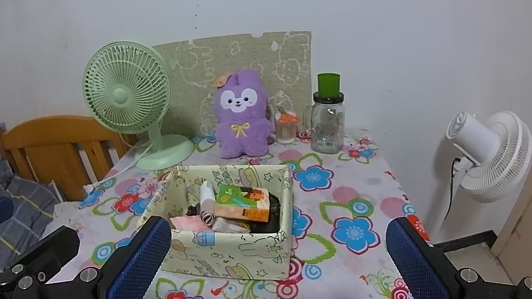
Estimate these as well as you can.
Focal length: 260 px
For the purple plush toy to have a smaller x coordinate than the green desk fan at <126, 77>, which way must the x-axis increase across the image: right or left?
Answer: left
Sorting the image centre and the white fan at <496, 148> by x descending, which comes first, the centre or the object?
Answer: the object
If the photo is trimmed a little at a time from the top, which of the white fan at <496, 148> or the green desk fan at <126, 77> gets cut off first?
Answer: the green desk fan
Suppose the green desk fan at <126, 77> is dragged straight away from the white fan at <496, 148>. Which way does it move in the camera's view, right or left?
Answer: left
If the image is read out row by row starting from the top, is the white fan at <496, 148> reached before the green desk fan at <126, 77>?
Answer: no
